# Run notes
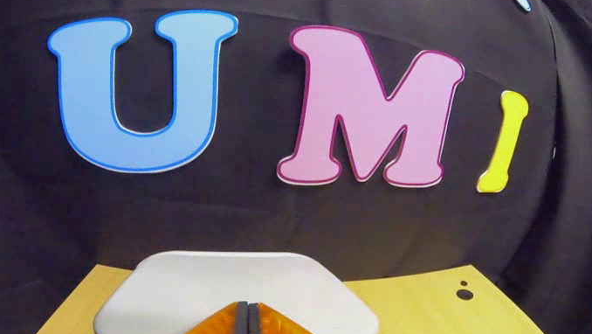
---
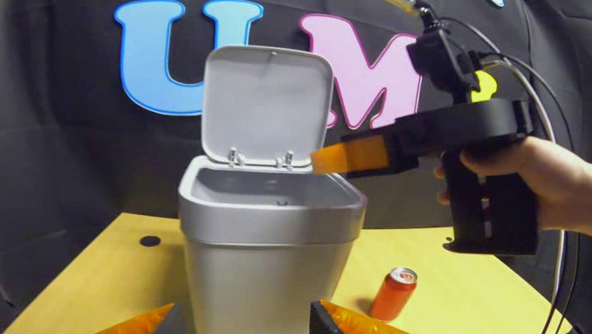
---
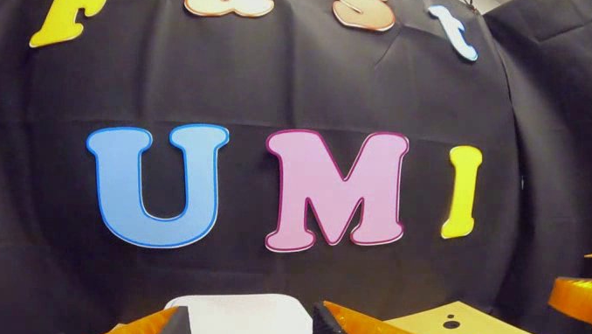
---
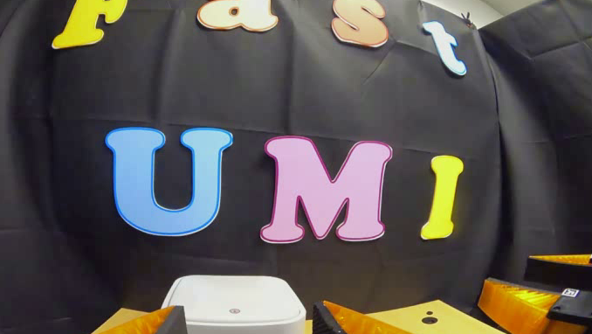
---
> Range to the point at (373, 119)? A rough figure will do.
Approximately 77 centimeters
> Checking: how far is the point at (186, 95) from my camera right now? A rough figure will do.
Approximately 66 centimeters
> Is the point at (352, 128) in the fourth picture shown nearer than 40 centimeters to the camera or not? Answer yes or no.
No
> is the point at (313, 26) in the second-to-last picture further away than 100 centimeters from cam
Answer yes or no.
No
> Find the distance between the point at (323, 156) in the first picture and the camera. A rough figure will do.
Approximately 48 centimeters
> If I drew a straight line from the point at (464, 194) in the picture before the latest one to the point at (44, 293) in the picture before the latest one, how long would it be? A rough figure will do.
Approximately 128 centimeters
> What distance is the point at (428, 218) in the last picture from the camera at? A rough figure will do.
Approximately 81 centimeters
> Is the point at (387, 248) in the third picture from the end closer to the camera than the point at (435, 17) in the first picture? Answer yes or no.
No
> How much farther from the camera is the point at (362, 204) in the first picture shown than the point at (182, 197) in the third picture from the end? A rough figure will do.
31 centimeters
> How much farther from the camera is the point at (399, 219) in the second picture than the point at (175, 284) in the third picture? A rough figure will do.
27 centimeters
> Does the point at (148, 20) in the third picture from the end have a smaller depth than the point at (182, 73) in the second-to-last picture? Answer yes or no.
Yes
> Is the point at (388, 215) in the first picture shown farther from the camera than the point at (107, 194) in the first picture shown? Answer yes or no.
Yes
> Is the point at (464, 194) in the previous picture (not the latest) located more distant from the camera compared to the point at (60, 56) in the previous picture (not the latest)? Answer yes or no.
Yes
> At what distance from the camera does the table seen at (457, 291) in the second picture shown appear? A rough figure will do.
Approximately 54 centimeters
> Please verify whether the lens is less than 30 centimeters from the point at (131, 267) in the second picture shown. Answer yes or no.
No
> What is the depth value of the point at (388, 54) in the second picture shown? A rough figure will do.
Approximately 60 centimeters
